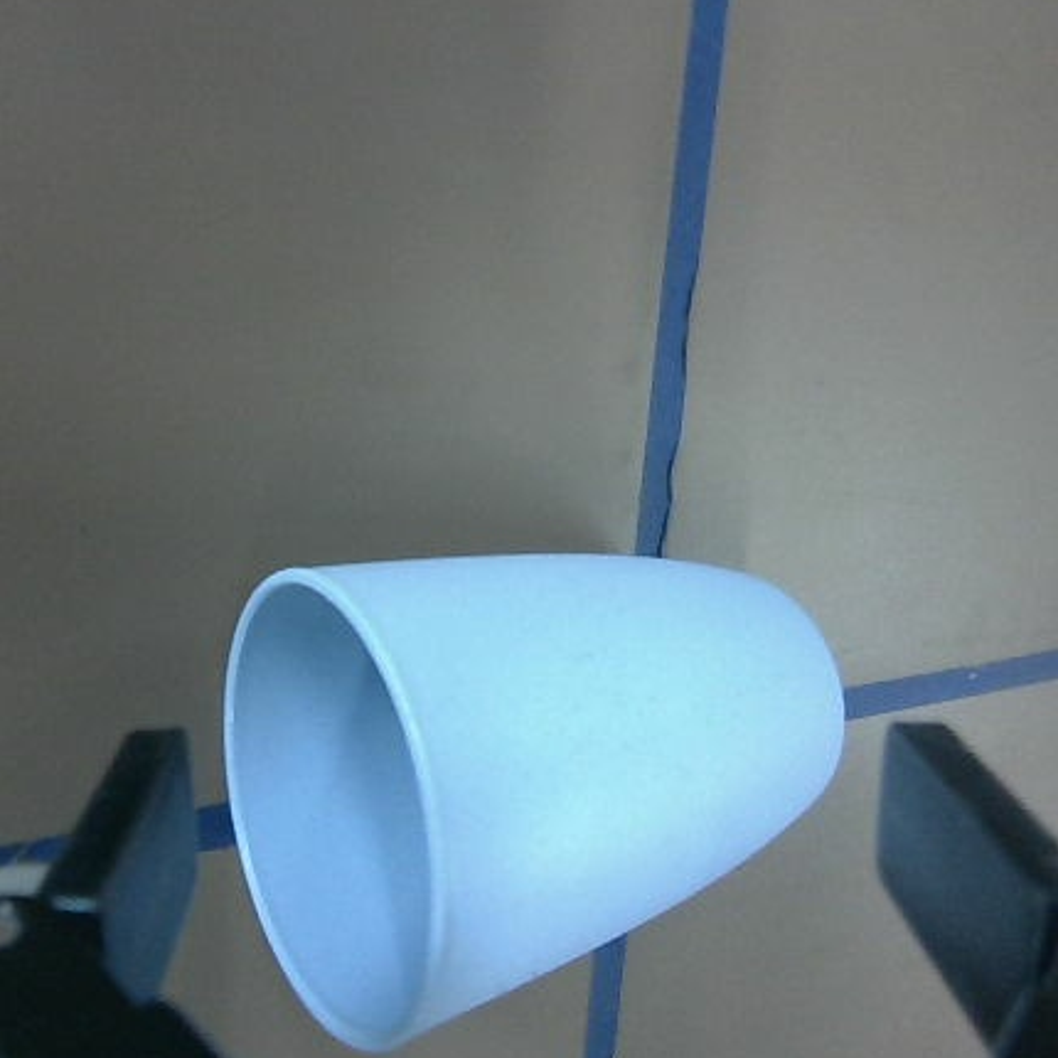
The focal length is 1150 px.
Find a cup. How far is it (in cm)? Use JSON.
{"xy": [498, 756], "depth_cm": 17.0}
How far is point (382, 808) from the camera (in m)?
0.226
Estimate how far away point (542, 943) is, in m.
0.178
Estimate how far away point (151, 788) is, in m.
0.127
